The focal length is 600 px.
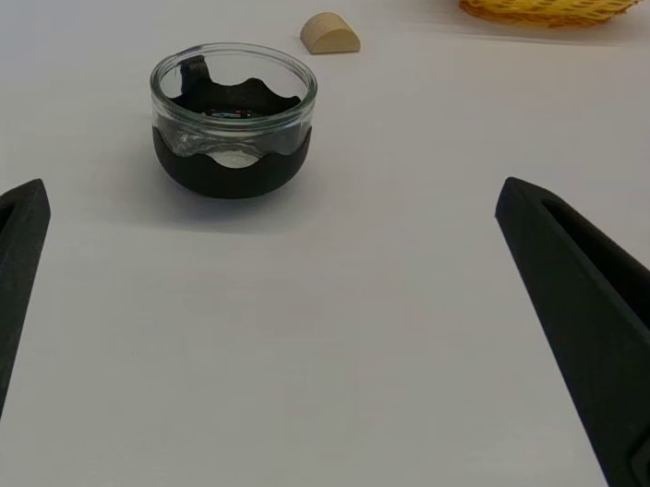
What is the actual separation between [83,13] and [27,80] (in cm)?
11.0

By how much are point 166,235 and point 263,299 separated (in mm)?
56

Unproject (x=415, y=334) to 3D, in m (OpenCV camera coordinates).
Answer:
(0.033, 0.035, 0.236)

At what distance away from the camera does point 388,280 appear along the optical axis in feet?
0.840

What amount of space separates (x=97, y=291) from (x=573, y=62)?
370 mm

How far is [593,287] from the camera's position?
0.096m

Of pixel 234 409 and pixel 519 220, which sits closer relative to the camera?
pixel 519 220

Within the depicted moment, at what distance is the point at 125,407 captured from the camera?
194 mm

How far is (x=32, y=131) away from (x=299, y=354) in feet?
0.655

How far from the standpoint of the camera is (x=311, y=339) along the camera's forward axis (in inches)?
8.92

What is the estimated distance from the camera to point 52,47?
1.246 feet

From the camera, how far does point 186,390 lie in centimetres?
20.3

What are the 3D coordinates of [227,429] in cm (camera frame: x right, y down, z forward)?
(-3.2, 6.1, 19.4)

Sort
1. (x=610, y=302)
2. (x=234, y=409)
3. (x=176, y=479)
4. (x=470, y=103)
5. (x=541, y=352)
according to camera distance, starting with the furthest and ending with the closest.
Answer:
1. (x=470, y=103)
2. (x=541, y=352)
3. (x=234, y=409)
4. (x=176, y=479)
5. (x=610, y=302)

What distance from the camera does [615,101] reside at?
15.81 inches

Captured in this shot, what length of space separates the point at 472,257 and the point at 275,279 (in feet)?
0.290

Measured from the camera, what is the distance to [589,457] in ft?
0.681

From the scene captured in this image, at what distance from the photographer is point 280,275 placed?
249 millimetres

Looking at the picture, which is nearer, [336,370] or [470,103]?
[336,370]

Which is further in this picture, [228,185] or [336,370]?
[228,185]

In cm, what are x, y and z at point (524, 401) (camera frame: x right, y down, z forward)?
(6.8, 5.5, 22.0)

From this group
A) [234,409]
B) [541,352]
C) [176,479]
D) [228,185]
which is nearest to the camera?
[176,479]

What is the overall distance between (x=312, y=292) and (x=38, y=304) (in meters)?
0.109
